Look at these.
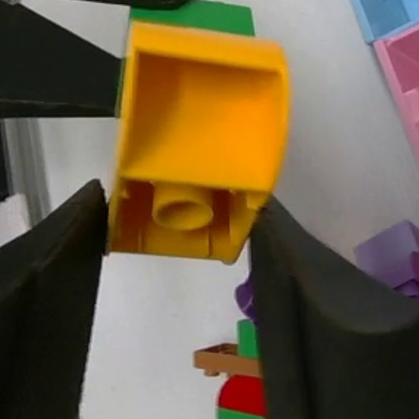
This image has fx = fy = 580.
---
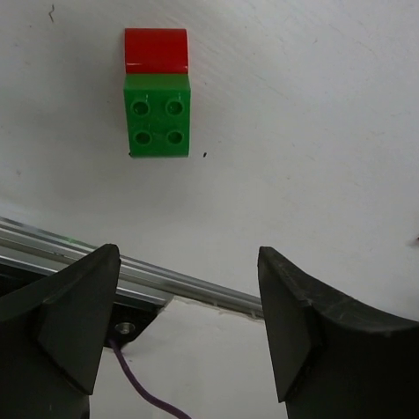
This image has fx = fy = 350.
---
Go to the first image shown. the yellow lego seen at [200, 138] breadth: 3.1 cm.
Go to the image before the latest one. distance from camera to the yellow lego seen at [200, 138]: 11.3 cm.
